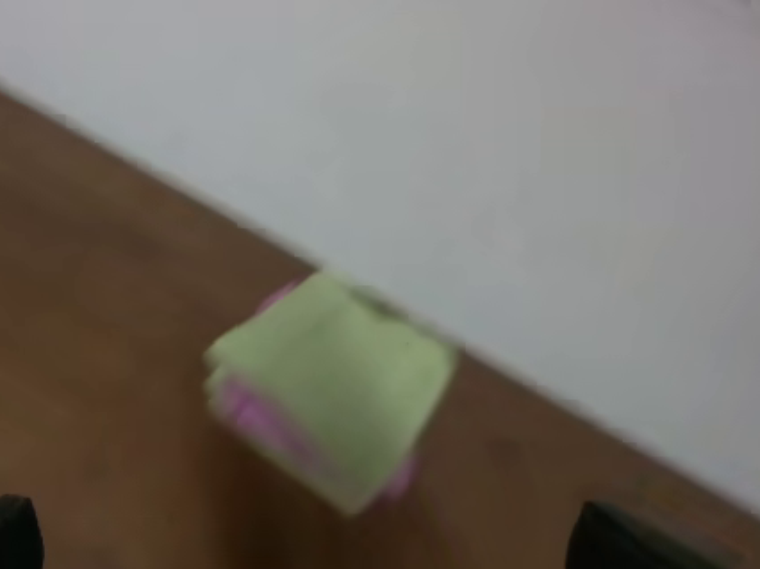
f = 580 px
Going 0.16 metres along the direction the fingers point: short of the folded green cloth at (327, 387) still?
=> Yep.
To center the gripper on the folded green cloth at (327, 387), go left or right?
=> Right.
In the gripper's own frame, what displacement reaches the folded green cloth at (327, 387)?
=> 0.022 metres right, 0.172 metres down and 0.311 metres forward.
